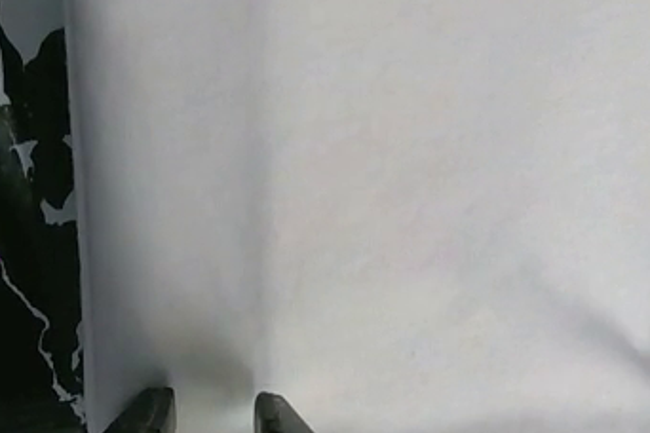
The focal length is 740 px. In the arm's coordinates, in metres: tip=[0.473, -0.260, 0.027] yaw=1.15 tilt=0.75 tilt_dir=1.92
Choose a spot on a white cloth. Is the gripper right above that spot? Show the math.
White cloth: pixel (449, 128)
Going straight down, the gripper lands at: (186, 394)
Offset right in the picture ≈ 0.069 m
Offset up in the picture ≈ 0.052 m
Picture right, in the arm's axes = (cos(yaw), sin(yaw)) = (cos(1.15), sin(1.15)) = (0.408, 0.913)
Picture up, in the arm's axes = (-sin(yaw), cos(yaw)) = (-0.913, 0.408)
Move = offset right * picture right + offset up * picture up = 0.069 * (0.408, 0.913) + 0.052 * (-0.913, 0.408) = (-0.019, 0.084) m
Goal = tip + move = (0.473, -0.260) + (-0.019, 0.084) = (0.454, -0.176) m
Distance to move = sqrt((-0.019)^2 + 0.084^2) = 0.086 m
Lined up (within 0.02 m)? 0.086 >= 0.02, so no
